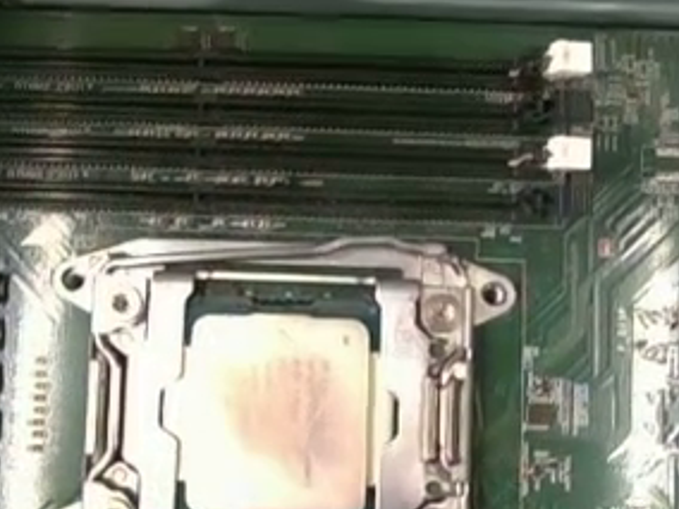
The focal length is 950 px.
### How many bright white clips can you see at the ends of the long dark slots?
You can see two bright white clips.

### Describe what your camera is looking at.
You are looking down at a green circuit board. A processor sits in a silvery metal frame near the bottom, and long dark memory slots run across the board above it. Bright reflections show on the board's left and right sides.

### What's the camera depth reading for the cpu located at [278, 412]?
20.1 centimetres

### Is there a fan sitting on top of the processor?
No, there is no fan on top of the processor.

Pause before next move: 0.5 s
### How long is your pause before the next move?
Your pause before the next move is 0.5 s.

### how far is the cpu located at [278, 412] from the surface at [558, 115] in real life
8.6 centimetres

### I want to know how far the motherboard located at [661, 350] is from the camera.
21.4 centimetres

